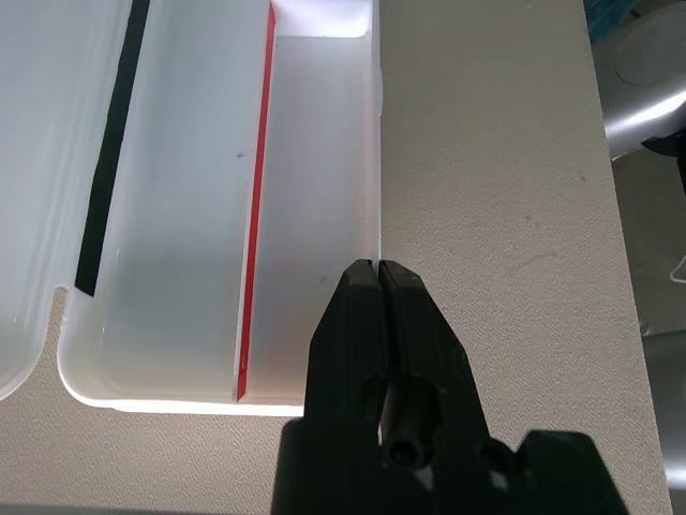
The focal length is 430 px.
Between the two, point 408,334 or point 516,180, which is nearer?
point 408,334

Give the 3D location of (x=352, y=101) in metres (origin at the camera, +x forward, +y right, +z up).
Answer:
(0.151, 0.003, 0.056)

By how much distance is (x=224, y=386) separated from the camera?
120mm

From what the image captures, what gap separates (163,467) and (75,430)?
29 mm

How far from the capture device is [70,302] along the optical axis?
0.12m

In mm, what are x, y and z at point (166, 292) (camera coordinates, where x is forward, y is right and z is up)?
(129, -54, -10)

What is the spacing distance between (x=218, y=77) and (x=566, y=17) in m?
0.13

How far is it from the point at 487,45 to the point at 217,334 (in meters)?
0.14

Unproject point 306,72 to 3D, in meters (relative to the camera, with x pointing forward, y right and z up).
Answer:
(0.155, -0.014, 0.068)

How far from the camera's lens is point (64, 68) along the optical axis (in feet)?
0.43

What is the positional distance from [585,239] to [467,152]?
0.154 feet

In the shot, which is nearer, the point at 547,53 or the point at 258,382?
the point at 258,382

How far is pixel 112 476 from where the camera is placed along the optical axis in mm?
118

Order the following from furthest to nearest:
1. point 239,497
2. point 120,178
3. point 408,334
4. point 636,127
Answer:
point 636,127 → point 120,178 → point 239,497 → point 408,334

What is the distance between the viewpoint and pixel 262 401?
11.9 cm

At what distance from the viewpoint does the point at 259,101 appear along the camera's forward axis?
15.2 centimetres

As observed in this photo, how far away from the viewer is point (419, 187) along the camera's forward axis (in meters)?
0.14

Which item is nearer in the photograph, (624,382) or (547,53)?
(624,382)

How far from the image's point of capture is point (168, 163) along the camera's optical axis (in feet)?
0.47

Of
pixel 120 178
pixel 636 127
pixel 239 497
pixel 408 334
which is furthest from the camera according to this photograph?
pixel 636 127

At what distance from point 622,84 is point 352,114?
274 millimetres

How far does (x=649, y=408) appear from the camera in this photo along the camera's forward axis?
0.380 ft

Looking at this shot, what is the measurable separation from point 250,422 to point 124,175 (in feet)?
0.30
